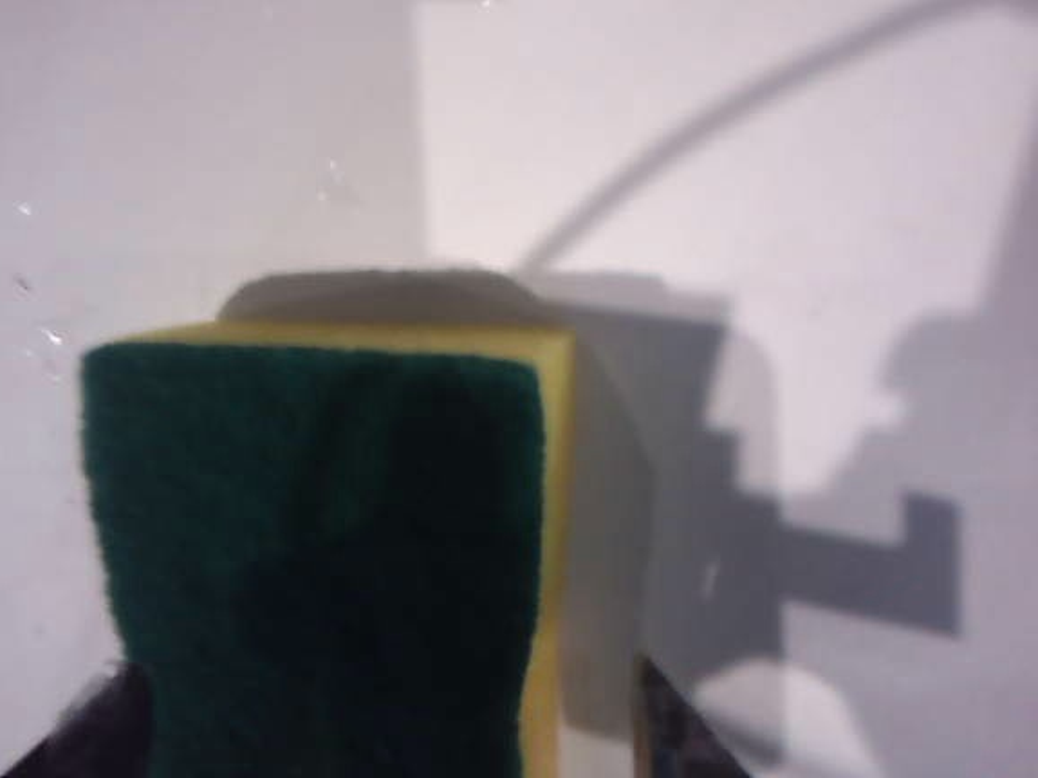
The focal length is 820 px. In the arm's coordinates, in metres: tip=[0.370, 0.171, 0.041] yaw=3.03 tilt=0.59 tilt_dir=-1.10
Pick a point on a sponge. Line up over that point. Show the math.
Sponge: pixel (329, 502)
Where the gripper would land: (429, 627)
Offset right in the picture: about -0.014 m
Offset up in the picture: about 0.016 m
Picture right, in the arm's axes = (cos(yaw), sin(yaw)) = (cos(3.03), sin(3.03)) = (-0.994, 0.111)
Picture up, in the arm's axes = (-sin(yaw), cos(yaw)) = (-0.111, -0.994)
Move = offset right * picture right + offset up * picture up = -0.014 * (-0.994, 0.111) + 0.016 * (-0.111, -0.994) = (0.012, -0.017) m
Goal = tip + move = (0.370, 0.171) + (0.012, -0.017) = (0.382, 0.154) m
Length of the move = sqrt(0.012^2 + (-0.017)^2) = 0.021 m
Lined up before the move (within 0.02 m)? 0.021 >= 0.02, so no
